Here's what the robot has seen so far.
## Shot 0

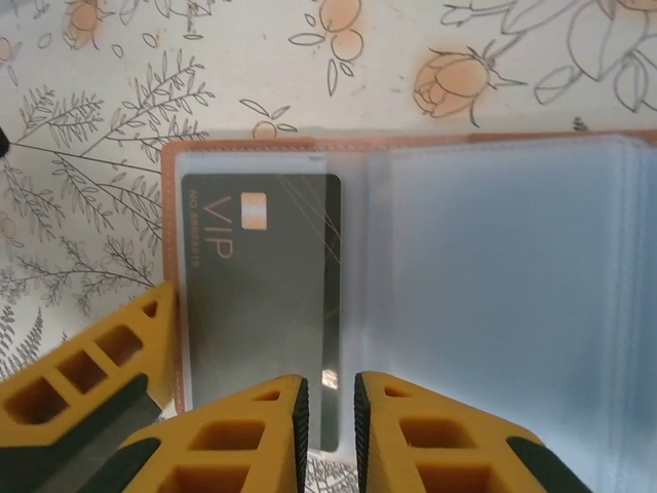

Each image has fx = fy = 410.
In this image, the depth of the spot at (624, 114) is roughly 9.5 cm.
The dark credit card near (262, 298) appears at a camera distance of 12.5 cm.
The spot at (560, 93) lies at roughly 9.9 cm from the camera.
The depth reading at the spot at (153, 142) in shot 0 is 14.8 cm.
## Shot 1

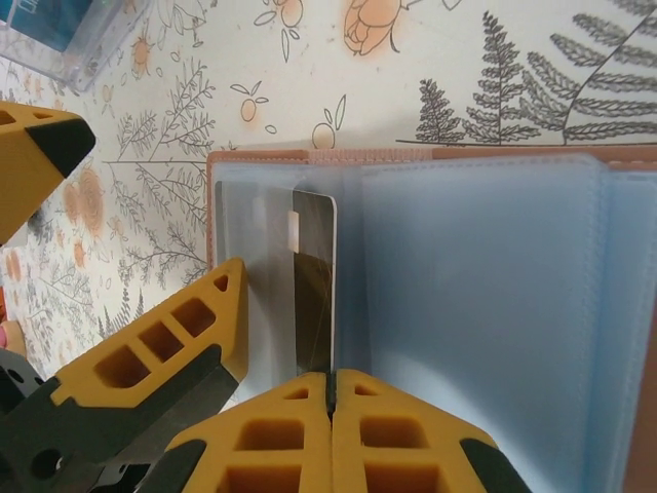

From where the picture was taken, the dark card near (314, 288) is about 11.4 cm away.
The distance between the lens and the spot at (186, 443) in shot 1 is 6.2 cm.
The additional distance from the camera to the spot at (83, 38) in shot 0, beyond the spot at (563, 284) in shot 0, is 5.3 cm.
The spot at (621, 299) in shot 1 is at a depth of 7.4 cm.
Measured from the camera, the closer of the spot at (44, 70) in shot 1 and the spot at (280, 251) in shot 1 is the spot at (280, 251) in shot 1.
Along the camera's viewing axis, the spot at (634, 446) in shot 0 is 10.0 cm out.
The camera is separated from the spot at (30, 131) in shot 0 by 17.2 cm.
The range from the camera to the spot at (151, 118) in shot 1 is 19.9 cm.
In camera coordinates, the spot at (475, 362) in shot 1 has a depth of 9.6 cm.
